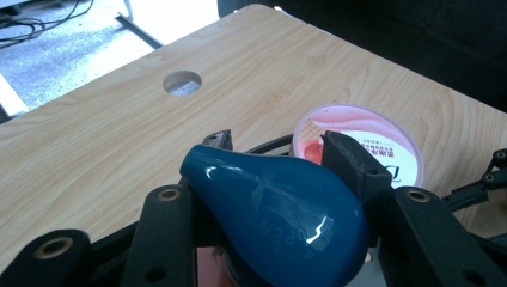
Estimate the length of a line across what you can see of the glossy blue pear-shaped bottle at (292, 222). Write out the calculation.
Real size ≈ 4.6 cm
Edge pixels: (211, 212), (369, 233)
Size in pixels = sqrt((369 - 211)^2 + (233 - 212)^2) = 159 px
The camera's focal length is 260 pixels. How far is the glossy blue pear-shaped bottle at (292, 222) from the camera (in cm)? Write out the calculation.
Depth = focal length * real size / size in pixels = 260 * 4.6 / 159 = 7.5 cm
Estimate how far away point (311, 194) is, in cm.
7.5
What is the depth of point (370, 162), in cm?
8.4
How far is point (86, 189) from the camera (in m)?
0.239
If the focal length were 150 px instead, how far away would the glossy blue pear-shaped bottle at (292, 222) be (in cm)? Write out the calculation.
Depth = focal length * real size / size in pixels = 150 * 4.6 / 159 = 4.3 cm
